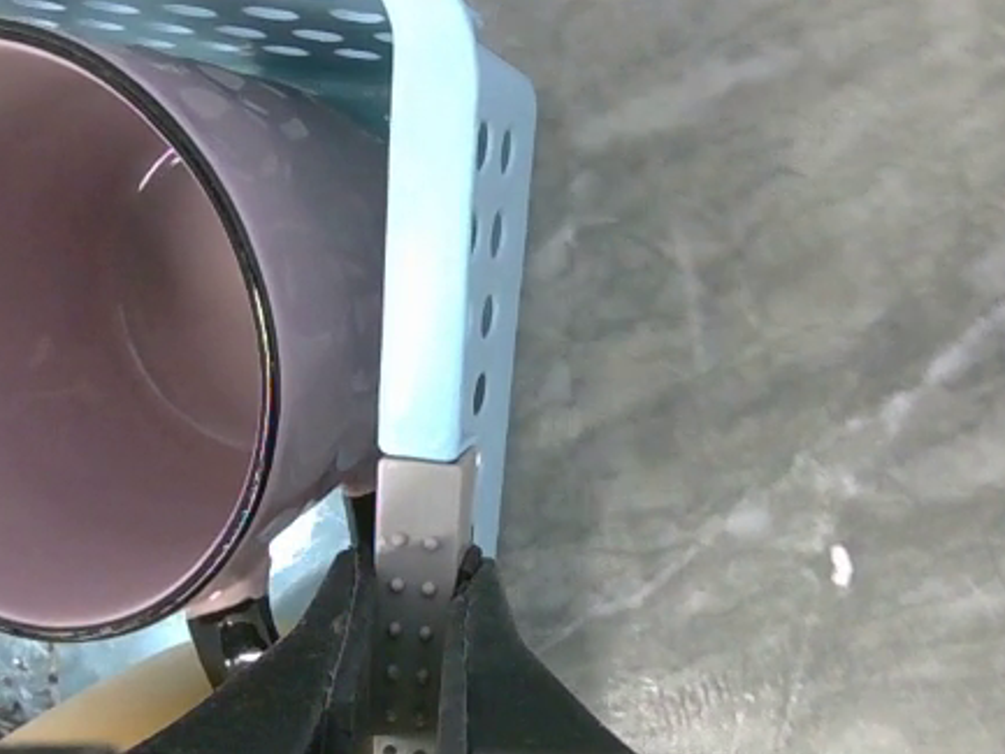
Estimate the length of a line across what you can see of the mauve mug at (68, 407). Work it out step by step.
Actual size ≈ 8.3 cm
Endpoints: (59, 636), (83, 45)
Apparent size = sqrt((83 - 59)^2 + (636 - 45)^2) = 591 px
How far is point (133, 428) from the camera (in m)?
0.20
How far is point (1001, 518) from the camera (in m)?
0.19
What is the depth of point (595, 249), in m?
0.20
